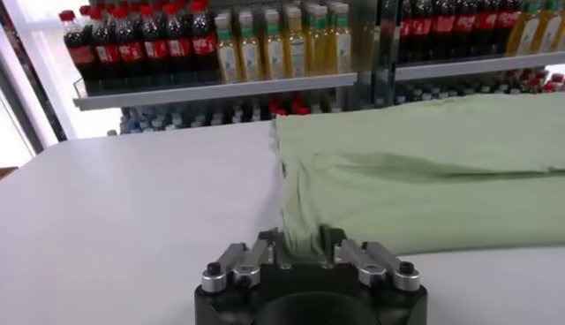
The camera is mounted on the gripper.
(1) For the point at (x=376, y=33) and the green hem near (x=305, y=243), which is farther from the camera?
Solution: point at (x=376, y=33)
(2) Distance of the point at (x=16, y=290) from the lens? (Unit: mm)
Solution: 212
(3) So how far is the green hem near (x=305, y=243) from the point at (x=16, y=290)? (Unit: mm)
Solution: 217
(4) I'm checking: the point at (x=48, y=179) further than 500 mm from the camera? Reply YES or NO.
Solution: NO
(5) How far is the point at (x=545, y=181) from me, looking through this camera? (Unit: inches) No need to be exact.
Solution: 11
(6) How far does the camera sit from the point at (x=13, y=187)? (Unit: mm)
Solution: 331
